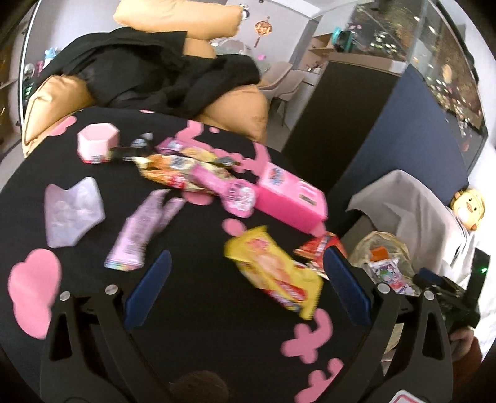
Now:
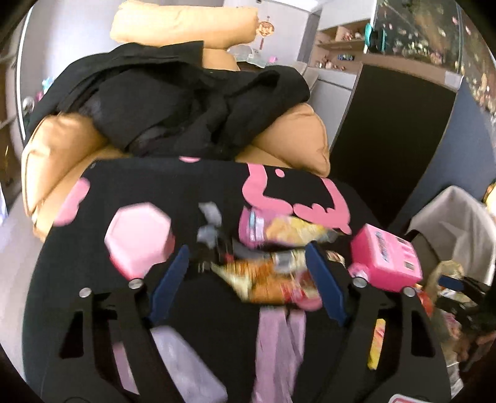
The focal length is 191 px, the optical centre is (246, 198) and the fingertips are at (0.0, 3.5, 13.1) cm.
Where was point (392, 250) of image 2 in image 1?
[287, 182]
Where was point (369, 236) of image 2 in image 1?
[264, 168]
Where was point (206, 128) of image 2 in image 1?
[164, 94]
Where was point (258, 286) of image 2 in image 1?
[154, 169]
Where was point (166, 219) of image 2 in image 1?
[116, 130]
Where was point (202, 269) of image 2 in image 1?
[127, 159]
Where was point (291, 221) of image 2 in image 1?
[204, 153]
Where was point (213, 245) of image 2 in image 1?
[139, 147]
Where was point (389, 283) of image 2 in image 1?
[282, 210]
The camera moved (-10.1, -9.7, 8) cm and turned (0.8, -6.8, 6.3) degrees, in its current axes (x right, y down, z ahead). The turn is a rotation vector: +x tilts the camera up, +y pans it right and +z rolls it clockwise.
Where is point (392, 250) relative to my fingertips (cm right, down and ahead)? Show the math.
Same point in image 1: (287, 182)
Lens distortion: too large to triangulate
Depth by eye ≈ 18.8 cm
Right of the camera ≈ 19.2 cm
Down from the camera ≈ 6.9 cm
From the fingertips = (right, down, depth) − fingertips = (19.2, 6.9, 18.8) − (0.0, 3.5, 13.1) = (19.2, 3.4, 5.7) cm
Is that point where the fingertips would close? no
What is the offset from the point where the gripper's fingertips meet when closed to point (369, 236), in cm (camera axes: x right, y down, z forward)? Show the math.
Same point in image 1: (264, 168)
Lens distortion: too large to triangulate
Depth by eye ≈ 20.6 cm
Right of the camera ≈ 15.9 cm
Down from the camera ≈ 5.0 cm
From the fingertips = (right, down, depth) − fingertips = (15.9, 5.0, 20.6) − (0.0, 3.5, 13.1) = (15.9, 1.5, 7.5) cm
Is that point where the fingertips would close? no
